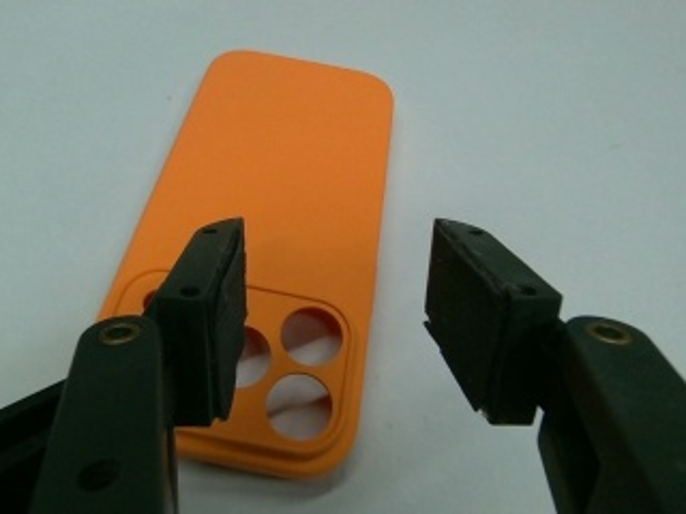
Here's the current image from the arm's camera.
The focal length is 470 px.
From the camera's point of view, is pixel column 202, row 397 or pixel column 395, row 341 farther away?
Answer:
pixel column 395, row 341
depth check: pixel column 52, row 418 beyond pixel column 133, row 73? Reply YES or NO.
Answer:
NO
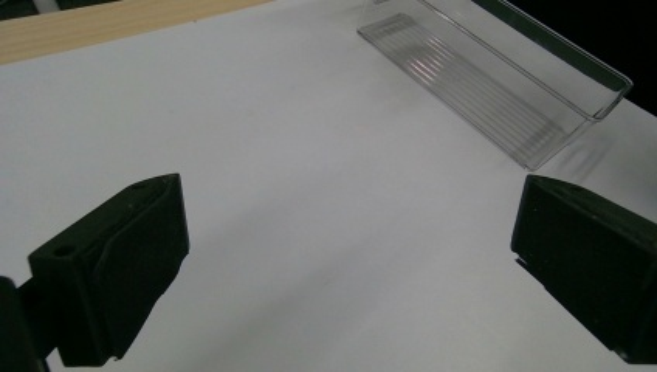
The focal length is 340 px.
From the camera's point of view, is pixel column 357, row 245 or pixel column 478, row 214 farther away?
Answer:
pixel column 478, row 214
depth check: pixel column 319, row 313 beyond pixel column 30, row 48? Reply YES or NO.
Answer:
NO
